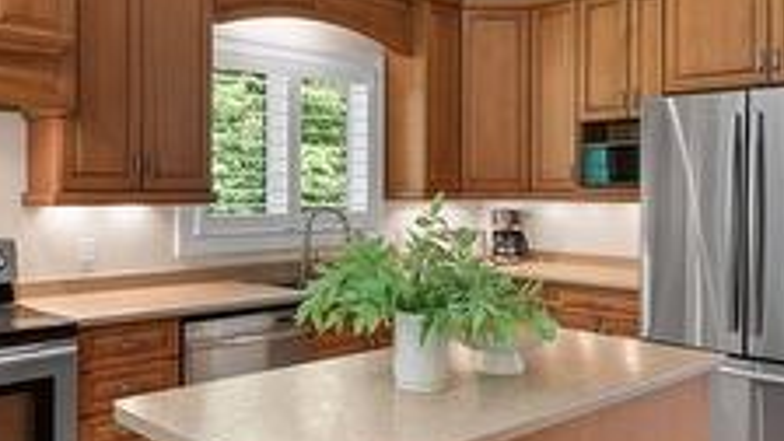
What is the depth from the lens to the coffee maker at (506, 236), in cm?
532.8
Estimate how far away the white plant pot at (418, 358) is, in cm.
199.9
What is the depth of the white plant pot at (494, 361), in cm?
216.0
